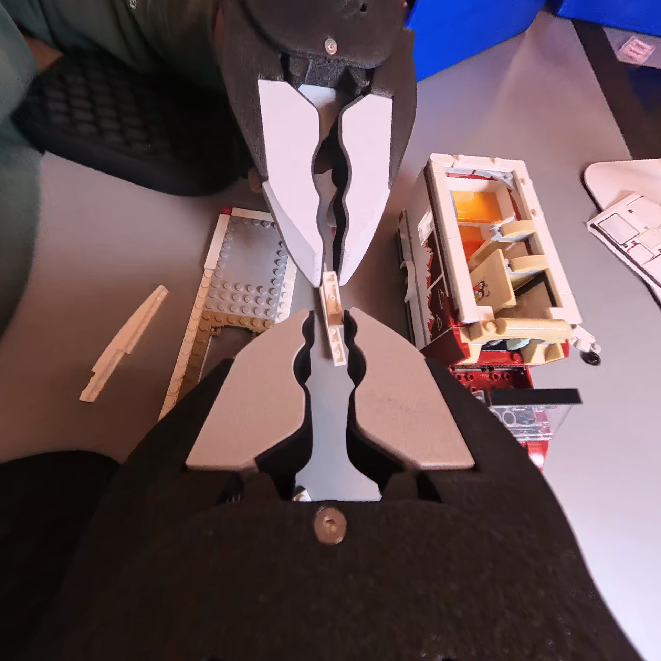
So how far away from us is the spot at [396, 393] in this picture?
Approximately 82mm
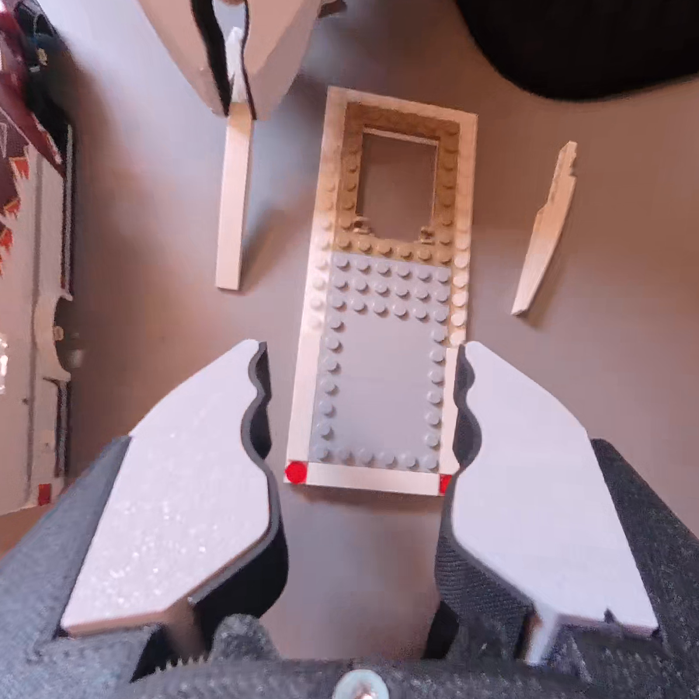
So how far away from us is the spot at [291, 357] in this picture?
Approximately 181mm
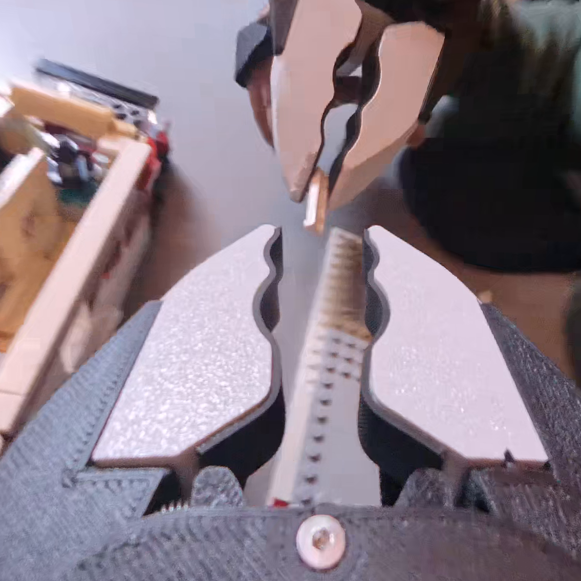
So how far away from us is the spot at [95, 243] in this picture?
Approximately 131mm
